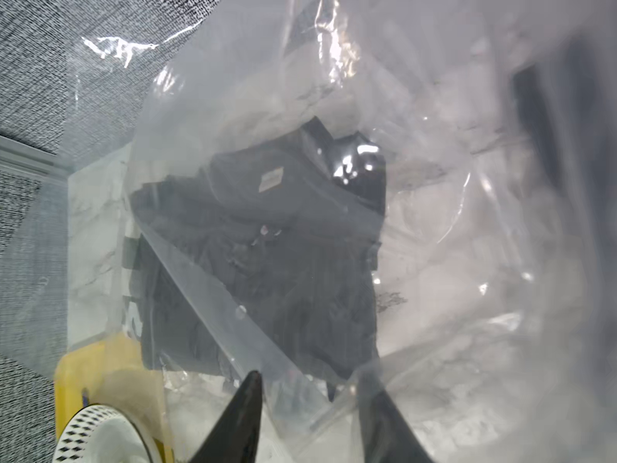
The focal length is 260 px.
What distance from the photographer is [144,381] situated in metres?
0.34

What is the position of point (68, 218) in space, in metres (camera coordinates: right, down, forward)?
(-0.418, -0.021, 0.445)

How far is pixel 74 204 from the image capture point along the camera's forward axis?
0.44 m

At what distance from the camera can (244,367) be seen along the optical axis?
10.67 inches

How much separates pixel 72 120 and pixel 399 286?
1.892 ft

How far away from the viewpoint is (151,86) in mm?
396

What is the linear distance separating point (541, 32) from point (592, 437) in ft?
1.03

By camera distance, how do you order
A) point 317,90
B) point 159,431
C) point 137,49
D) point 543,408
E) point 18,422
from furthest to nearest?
point 18,422 > point 137,49 > point 159,431 > point 317,90 > point 543,408

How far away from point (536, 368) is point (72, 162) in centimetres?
69.4

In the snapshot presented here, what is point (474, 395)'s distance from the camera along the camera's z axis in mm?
221

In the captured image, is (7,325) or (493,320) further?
(7,325)

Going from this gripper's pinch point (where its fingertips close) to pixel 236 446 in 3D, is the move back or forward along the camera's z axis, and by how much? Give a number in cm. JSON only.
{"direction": "back", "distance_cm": 3.2}

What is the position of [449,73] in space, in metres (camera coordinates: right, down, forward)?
(0.138, -0.145, 0.257)

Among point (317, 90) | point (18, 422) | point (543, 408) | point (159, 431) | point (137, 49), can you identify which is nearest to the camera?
point (543, 408)

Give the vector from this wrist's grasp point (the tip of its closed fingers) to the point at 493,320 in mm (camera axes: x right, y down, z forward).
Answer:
(160, 20, 128)

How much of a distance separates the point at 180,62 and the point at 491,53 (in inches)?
14.64

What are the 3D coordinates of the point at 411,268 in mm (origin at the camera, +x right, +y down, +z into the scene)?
(97, 33, 246)

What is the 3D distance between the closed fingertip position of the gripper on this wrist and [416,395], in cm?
19.3

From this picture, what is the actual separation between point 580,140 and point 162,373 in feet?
1.61

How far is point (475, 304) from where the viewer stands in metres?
0.23

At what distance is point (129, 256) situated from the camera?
376mm

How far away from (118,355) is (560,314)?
0.51 meters

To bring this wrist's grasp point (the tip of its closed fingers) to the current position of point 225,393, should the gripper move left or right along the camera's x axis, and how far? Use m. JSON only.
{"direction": "left", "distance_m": 0.096}

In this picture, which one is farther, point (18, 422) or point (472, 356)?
point (18, 422)

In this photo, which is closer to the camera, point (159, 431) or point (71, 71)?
point (159, 431)

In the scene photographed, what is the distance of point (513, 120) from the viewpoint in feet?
0.77

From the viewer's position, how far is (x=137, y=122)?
40.9 centimetres
